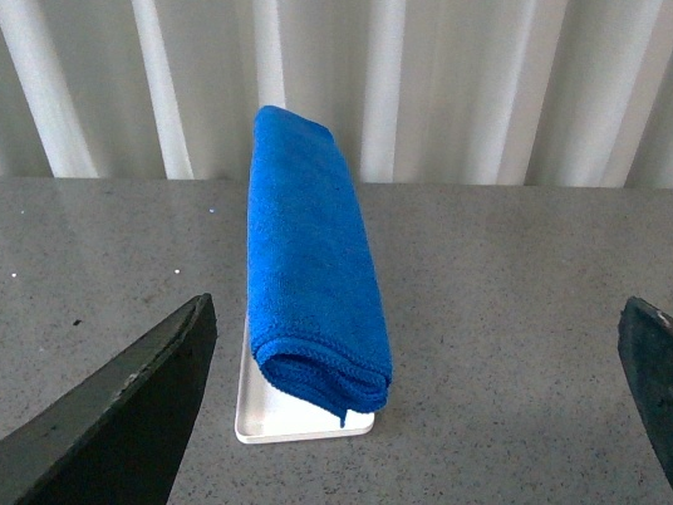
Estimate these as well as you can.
Would a move to the left bring the gripper in line with the white tray located at (290, 420)?
a. Yes
b. No

a

Tool tip moves 10cm along its heading. Still short of the white tray located at (290, 420) afterwards?
a. No
b. Yes

b

Up-down offset from the TCP line to the white tray located at (290, 420), per the wrist camera?
a. down 26.2cm
b. up 26.2cm

a

